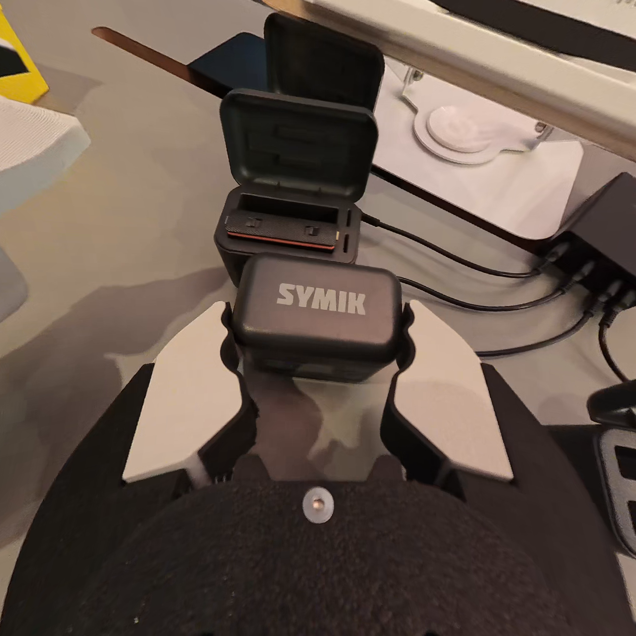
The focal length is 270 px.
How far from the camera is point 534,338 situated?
18.4cm

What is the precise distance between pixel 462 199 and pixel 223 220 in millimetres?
197

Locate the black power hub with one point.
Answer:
(602, 261)

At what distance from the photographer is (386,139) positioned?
0.248 m

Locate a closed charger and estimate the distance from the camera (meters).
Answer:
[309, 330], 0.110 meters

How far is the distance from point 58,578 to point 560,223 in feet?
1.086

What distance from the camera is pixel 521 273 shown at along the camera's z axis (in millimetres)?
185

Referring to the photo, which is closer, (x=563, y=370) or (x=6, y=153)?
(x=6, y=153)

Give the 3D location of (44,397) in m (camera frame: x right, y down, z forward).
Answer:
(-0.152, 0.044, 0.148)

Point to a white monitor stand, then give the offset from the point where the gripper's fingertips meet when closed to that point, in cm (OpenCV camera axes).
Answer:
(457, 134), offset (12.8, -16.0, 10.1)

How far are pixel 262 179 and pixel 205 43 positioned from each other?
0.889ft

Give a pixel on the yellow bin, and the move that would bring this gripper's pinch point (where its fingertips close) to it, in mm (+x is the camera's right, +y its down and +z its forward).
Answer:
(17, 62), offset (-88, -66, -66)

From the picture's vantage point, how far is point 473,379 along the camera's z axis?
8.1 centimetres

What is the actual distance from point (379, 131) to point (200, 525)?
305 mm

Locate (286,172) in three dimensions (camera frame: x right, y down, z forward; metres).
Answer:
(-0.018, -0.086, 0.156)

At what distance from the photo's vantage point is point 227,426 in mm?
67

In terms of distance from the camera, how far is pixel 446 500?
5.0 cm

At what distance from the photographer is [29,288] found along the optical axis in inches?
6.76

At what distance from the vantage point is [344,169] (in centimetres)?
15.0

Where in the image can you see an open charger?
(289, 247)

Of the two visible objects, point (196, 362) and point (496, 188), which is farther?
point (496, 188)

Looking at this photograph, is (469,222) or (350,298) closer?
(350,298)
